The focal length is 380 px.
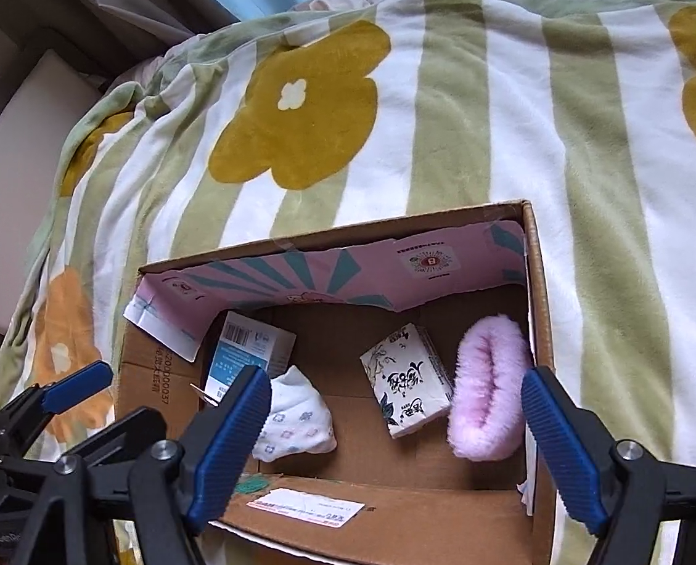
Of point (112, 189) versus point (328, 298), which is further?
point (112, 189)

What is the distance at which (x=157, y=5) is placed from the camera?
2.095 ft

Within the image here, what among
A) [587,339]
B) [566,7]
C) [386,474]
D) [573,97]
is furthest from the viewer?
[566,7]

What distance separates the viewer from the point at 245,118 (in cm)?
46.4

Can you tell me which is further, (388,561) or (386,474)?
(386,474)

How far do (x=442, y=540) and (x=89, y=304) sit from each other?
1.778 ft

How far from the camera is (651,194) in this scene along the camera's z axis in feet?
0.72

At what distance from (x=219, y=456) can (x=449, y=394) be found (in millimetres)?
172

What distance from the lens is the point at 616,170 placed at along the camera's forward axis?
9.65 inches

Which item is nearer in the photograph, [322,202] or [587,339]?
[587,339]

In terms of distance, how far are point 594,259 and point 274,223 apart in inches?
11.46

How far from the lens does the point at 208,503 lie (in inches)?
2.76

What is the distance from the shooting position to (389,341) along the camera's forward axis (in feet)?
0.83

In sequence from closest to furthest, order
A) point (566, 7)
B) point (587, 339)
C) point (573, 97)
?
point (587, 339), point (573, 97), point (566, 7)

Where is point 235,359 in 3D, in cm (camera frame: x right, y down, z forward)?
(-9.6, 6.5, 30.7)

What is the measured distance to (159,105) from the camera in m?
0.55

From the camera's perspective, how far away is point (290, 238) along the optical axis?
22.3 centimetres

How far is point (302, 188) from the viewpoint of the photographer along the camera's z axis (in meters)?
0.38

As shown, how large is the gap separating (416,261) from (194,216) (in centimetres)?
30.7

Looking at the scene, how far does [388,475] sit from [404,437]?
3.1cm

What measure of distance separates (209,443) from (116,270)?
1.556 ft

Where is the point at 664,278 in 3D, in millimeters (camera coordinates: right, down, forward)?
(220, -1, 196)

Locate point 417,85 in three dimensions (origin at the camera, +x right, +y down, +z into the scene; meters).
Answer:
(0.067, -0.202, 0.346)
